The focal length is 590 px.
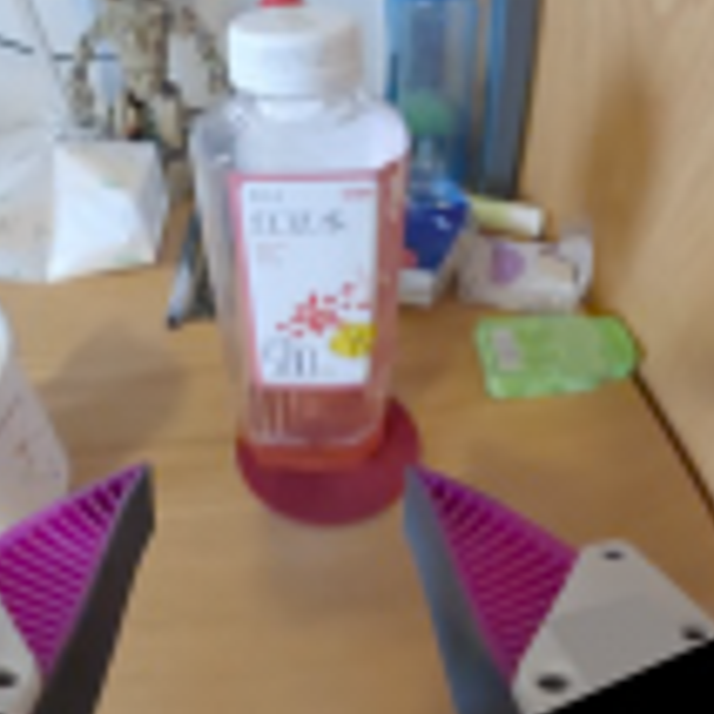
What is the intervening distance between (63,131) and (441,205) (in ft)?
1.022

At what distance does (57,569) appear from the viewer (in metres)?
0.100

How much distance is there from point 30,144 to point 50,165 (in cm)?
16.4

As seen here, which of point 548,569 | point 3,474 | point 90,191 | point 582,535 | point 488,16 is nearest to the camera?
point 548,569

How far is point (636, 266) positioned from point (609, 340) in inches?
1.70

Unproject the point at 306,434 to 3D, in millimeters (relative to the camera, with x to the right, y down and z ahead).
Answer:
(-20, 33, 247)

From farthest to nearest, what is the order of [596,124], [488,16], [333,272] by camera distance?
[488,16] > [596,124] > [333,272]

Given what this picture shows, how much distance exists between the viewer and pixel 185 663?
0.207 meters

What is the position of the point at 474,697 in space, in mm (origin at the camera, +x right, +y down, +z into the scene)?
(23, 62, 90)

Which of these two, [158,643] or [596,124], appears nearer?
[158,643]

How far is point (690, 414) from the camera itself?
10.56 inches

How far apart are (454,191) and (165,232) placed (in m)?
0.201

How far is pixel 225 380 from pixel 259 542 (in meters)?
0.096

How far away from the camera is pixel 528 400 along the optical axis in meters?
0.301

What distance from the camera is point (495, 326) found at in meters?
0.321

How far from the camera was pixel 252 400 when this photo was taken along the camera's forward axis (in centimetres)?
23.4

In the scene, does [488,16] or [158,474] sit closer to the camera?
[158,474]

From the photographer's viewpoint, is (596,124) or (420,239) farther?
(420,239)

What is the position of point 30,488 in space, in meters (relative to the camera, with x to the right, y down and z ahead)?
(-0.134, 0.062, 0.219)

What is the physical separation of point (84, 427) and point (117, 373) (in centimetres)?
3.9

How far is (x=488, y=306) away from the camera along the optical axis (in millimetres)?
347

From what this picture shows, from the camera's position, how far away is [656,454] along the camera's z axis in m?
0.276

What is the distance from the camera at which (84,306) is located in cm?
34.0
